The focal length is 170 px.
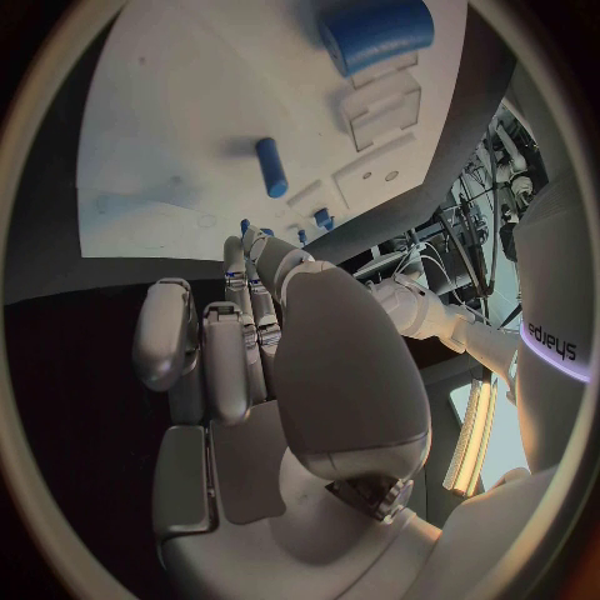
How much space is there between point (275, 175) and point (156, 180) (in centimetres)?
10.5

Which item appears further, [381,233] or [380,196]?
[381,233]

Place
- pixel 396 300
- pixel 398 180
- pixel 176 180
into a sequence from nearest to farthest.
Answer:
pixel 176 180 < pixel 398 180 < pixel 396 300

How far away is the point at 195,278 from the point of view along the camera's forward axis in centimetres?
31.5

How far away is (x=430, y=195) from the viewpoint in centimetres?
33.0

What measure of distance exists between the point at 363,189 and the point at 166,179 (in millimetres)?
254

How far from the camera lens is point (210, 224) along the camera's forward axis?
0.19m

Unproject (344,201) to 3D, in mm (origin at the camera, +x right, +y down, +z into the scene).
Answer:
(79, -129, 252)

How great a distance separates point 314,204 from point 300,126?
123 millimetres

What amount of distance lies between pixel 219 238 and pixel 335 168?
0.18 m

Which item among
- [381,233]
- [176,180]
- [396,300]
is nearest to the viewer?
[176,180]

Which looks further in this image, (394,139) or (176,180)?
(394,139)

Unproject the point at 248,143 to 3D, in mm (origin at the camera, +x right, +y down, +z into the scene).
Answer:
(-40, -105, 114)

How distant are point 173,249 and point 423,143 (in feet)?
1.19

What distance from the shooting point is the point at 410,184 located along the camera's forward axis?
0.25 m

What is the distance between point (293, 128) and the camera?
0.11 meters

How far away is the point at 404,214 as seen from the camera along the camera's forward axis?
1.361 feet

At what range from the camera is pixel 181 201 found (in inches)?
5.36

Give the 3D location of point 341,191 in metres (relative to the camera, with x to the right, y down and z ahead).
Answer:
(0.068, -0.127, 0.223)

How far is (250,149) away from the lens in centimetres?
12.0

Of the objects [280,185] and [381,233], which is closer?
[280,185]

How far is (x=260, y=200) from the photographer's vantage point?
190 millimetres

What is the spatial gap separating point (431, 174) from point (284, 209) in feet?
1.01
